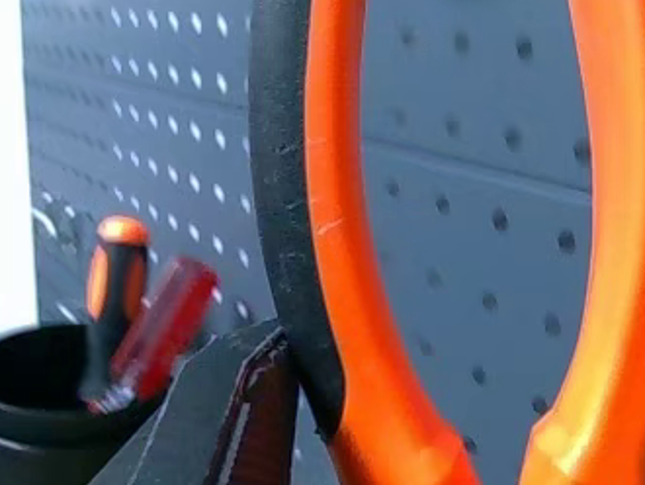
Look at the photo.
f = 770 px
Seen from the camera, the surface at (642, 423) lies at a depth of eight centimetres.
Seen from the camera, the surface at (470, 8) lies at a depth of twenty-four centimetres.
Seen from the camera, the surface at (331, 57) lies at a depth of nine centimetres.
